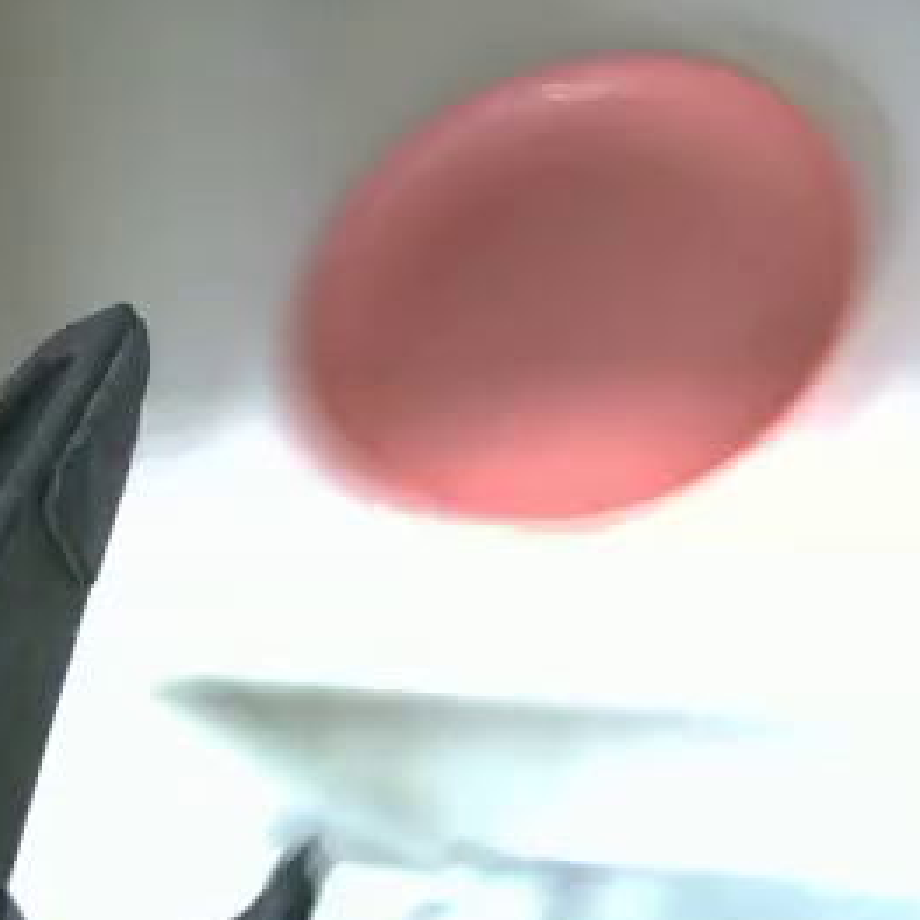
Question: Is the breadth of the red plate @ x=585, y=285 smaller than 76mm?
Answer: No

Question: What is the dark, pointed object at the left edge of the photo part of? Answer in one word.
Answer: Gripper

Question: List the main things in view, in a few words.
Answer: Pinkish-red round dish, dark gripper fingers, pale surface

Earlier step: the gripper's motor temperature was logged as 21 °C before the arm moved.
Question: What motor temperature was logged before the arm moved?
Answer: 21 °C

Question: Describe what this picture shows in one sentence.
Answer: A close, slightly blurry view shows a pinkish-red round dish on a pale, brightly lit surface, with dark gripper fingers at the left and bottom edges.

